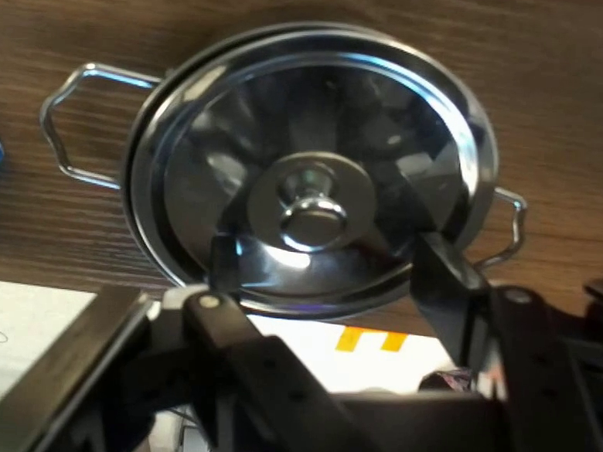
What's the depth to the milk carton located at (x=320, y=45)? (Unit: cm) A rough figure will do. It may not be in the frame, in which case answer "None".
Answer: None
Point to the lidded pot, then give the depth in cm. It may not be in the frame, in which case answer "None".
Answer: (x=312, y=159), 16 centimeters
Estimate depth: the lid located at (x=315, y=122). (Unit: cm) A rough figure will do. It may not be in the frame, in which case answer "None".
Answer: 16
